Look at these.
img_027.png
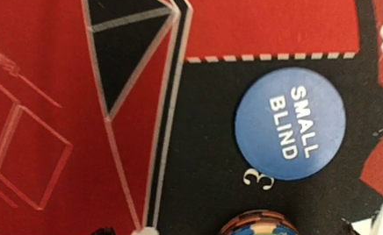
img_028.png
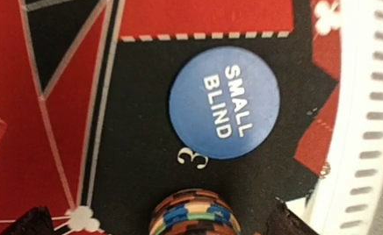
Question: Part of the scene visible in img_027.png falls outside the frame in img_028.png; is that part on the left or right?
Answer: left

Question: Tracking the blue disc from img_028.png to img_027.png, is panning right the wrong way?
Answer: no

